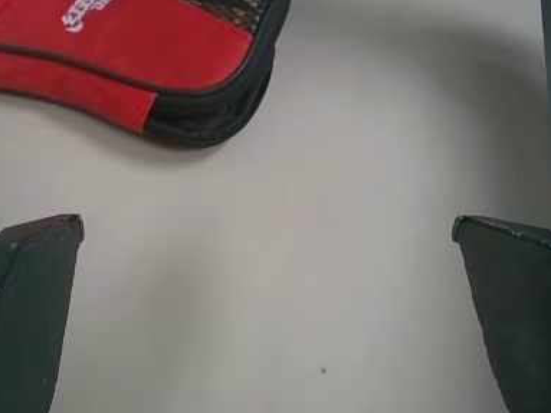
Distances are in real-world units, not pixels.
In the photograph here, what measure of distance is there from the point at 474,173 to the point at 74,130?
181mm

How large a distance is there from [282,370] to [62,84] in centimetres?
14.3

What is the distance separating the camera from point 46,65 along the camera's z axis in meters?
0.229

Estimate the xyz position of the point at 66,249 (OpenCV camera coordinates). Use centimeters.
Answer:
(-3.5, 0.7, 9.3)

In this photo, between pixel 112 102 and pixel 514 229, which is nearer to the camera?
pixel 514 229

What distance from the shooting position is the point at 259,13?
0.267 metres

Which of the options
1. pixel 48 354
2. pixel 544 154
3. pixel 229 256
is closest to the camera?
pixel 48 354

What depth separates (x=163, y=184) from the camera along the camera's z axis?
0.224 metres

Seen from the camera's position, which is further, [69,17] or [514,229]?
[69,17]

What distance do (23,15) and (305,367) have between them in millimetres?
197

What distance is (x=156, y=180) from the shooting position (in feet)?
0.736

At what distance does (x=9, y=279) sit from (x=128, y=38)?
0.204 metres

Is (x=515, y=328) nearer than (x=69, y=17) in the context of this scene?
Yes

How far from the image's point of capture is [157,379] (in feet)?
0.587

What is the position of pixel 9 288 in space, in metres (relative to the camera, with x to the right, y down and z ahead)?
(-0.032, 0.010, 0.067)

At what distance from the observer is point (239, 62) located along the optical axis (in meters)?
0.251

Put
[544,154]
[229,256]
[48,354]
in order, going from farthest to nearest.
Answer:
[544,154]
[229,256]
[48,354]

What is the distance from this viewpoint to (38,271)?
0.253 ft

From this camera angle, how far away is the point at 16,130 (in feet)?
0.727

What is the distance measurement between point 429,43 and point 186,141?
17.0cm

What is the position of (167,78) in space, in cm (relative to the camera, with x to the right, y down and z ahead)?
(-4.6, -5.5, 23.9)

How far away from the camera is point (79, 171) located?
218mm

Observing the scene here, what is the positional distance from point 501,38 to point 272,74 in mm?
161
